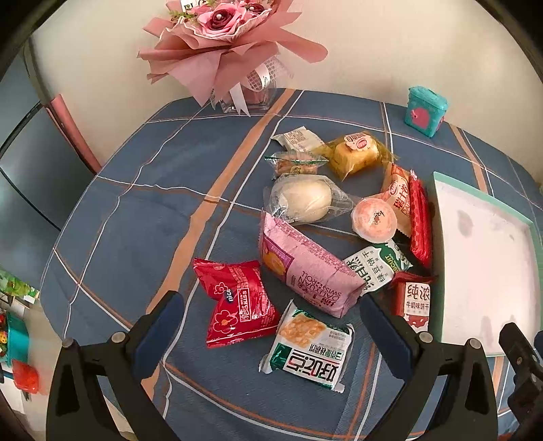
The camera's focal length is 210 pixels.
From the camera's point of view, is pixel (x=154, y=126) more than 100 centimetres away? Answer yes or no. No.
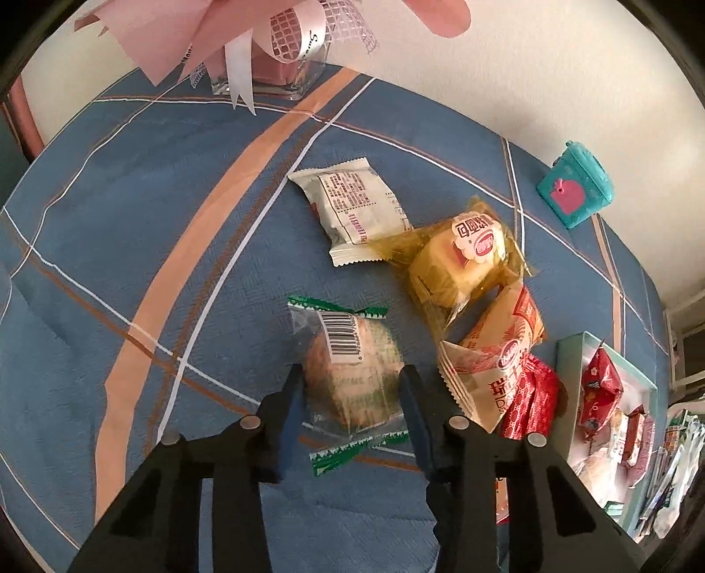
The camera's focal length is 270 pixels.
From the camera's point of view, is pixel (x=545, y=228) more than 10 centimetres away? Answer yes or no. Yes.
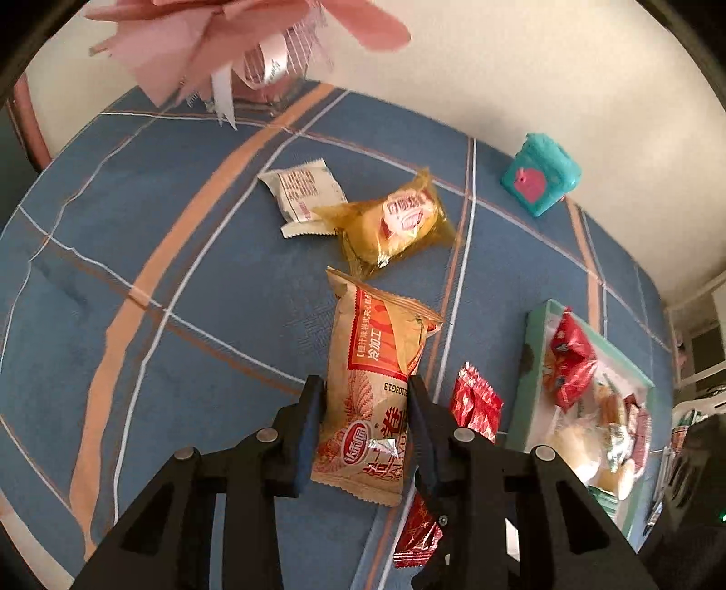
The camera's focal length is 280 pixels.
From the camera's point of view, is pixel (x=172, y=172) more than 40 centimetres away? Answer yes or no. No.
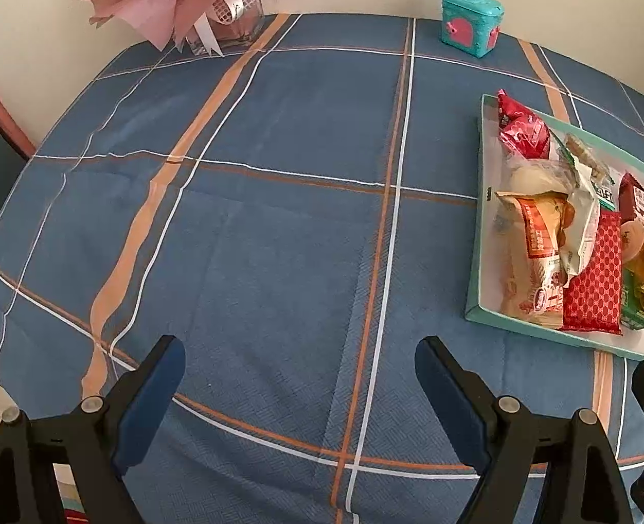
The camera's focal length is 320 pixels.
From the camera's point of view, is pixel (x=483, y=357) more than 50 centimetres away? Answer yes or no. No.
